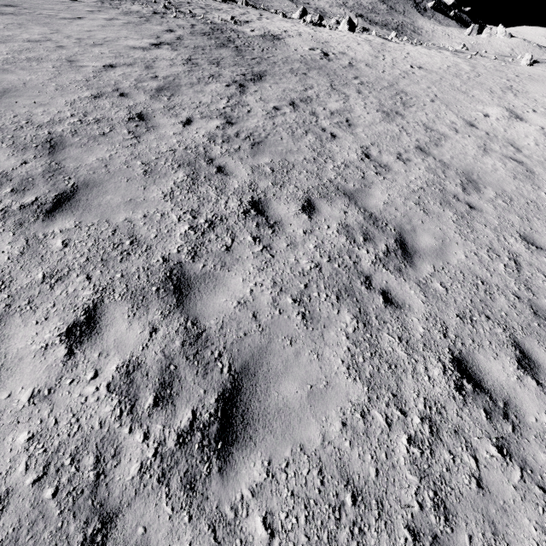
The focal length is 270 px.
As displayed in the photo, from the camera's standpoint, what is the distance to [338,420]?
9.86 ft

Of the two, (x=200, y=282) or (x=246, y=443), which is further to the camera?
(x=200, y=282)

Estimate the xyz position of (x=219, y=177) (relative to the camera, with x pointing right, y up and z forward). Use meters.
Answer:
(-1.08, 1.93, 5.54)

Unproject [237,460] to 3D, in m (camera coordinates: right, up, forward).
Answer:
(-0.34, -1.79, 2.61)

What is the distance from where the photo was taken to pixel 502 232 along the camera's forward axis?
19.4ft

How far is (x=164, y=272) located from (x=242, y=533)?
2.96m

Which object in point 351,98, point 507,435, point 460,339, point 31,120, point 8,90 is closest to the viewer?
point 507,435

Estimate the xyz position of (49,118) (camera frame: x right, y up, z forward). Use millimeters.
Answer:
(-4715, 3272, 5770)

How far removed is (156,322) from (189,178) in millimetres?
3189

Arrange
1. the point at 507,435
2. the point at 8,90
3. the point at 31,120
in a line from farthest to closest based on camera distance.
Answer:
the point at 8,90
the point at 31,120
the point at 507,435

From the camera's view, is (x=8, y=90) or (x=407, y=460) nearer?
(x=407, y=460)

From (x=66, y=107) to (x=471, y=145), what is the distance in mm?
11557

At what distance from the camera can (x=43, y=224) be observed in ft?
12.9

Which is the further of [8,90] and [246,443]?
[8,90]

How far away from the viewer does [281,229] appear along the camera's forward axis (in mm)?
4781

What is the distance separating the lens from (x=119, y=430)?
259 cm

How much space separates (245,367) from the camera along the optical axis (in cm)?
317

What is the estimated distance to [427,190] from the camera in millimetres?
6598

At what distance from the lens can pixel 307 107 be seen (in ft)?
30.5

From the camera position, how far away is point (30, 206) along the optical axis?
4117 mm

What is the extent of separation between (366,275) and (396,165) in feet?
14.3

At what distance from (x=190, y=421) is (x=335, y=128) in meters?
8.65

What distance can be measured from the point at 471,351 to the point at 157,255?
4684 millimetres
